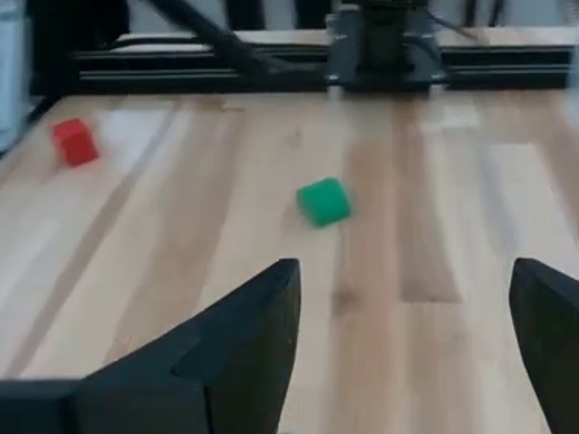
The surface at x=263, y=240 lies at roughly 15.1 in from the camera.
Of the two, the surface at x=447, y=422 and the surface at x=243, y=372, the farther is the surface at x=447, y=422.
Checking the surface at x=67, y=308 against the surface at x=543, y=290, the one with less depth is the surface at x=543, y=290.
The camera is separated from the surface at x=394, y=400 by 10.8 in.
